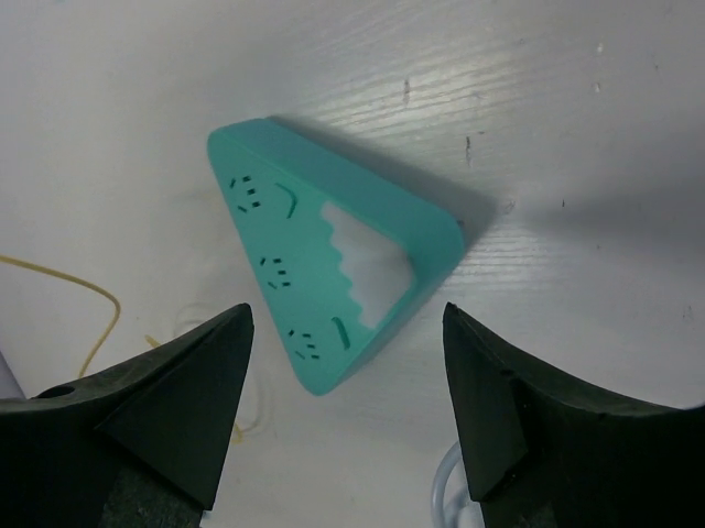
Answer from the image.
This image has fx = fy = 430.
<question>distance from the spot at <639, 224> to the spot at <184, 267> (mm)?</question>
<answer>The distance is about 288 mm.</answer>
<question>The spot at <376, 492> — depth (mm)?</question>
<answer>That's 298 mm.</answer>
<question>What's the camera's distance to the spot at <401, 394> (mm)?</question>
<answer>Estimated at 250 mm.</answer>
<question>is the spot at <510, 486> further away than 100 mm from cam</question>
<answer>no</answer>
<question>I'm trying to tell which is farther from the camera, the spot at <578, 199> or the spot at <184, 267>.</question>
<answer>It would be the spot at <184, 267>.</answer>
